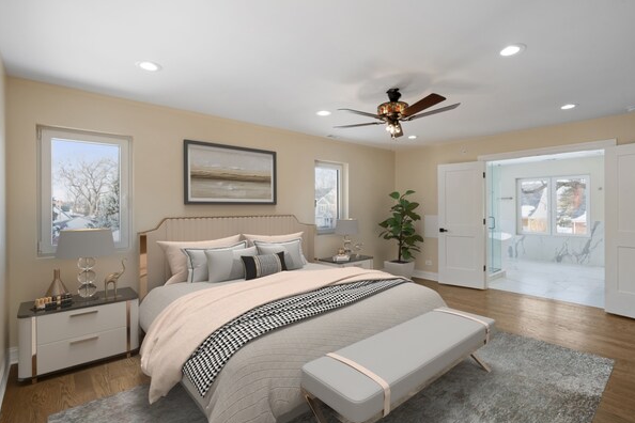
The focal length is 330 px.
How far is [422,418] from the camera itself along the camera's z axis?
2.09 m

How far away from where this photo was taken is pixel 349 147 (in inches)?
220

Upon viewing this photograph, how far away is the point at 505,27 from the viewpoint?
2.01 meters

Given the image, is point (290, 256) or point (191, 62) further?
point (290, 256)

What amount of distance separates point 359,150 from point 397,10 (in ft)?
12.9

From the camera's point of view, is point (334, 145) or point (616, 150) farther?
point (334, 145)

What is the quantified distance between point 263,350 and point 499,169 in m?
8.33

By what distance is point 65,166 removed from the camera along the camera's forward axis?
3.14 meters

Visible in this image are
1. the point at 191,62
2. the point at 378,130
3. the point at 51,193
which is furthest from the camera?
the point at 378,130

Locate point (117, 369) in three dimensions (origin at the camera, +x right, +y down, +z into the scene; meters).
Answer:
(-1.67, 1.32, 2.76)

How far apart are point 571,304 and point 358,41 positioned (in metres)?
4.58

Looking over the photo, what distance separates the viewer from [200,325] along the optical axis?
6.92ft

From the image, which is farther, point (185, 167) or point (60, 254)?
point (185, 167)

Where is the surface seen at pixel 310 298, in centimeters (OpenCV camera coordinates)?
(-5, 65, 244)

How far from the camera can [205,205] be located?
3953 mm

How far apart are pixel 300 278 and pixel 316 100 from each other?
1.82m

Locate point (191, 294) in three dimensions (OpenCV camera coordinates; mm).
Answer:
(-991, 654, 2601)

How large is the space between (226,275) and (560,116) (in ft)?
14.3

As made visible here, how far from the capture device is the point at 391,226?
581 cm

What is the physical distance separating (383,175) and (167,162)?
12.8ft

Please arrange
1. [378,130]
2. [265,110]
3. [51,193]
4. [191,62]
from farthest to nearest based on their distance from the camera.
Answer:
[378,130] → [265,110] → [51,193] → [191,62]

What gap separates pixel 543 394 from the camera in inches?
91.8

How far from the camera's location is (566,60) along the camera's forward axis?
2452mm
